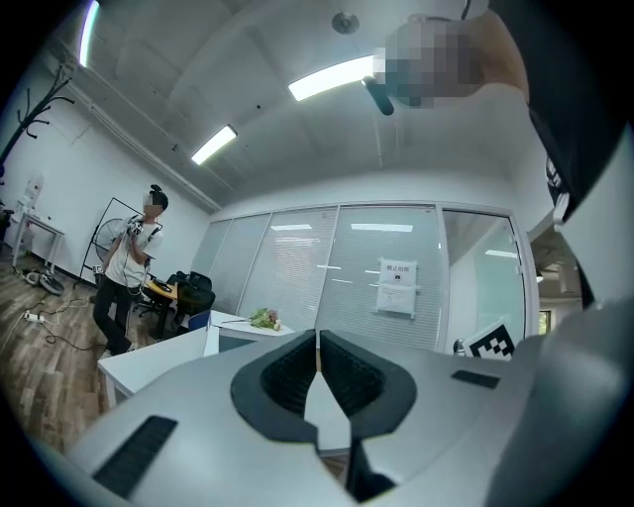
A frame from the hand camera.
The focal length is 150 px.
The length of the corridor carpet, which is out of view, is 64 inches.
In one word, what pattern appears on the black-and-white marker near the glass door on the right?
Checkered
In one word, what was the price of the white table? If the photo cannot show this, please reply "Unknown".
Unknown
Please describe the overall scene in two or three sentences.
The photo shows an indoor room with white walls, a wood-patterned floor and bright strip lights on the ceiling, viewed through a wide-angle lens. A dark gripper is in the foreground, with a glass partition beyond it. A person in a white top and dark trousers stands on the left, near a white table.
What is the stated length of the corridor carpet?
The corridor carpet is stated to be 64 inches long.
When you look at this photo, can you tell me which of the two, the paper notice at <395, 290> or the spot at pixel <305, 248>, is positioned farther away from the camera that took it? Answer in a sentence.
It would be the spot at pixel <305, 248>.
